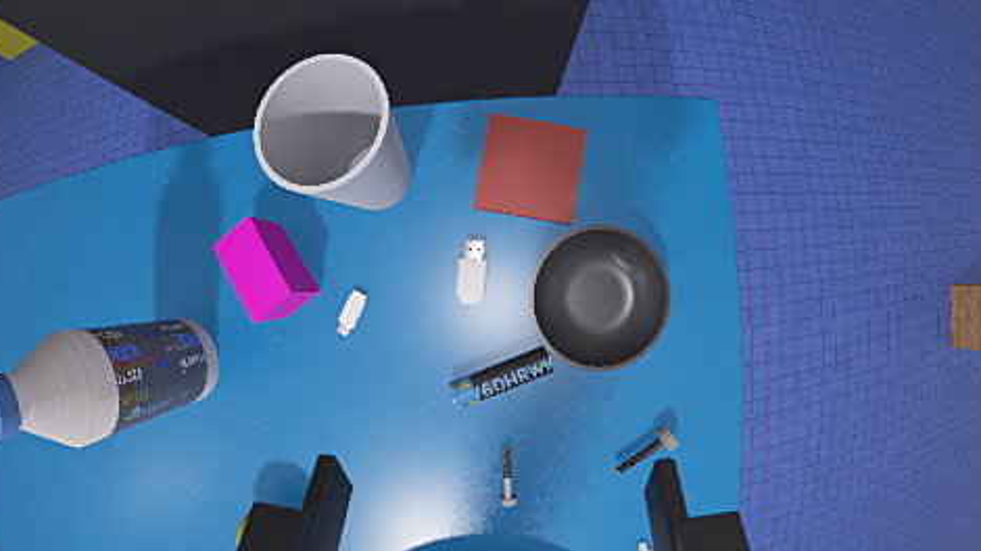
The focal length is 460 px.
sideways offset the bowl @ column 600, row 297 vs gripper 56 millimeters right
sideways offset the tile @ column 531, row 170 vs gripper 12 millimeters right
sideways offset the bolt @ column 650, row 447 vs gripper 91 millimeters right
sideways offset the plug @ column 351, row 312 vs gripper 105 millimeters left
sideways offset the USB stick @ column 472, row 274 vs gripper 25 millimeters left
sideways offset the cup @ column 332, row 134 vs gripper 105 millimeters left
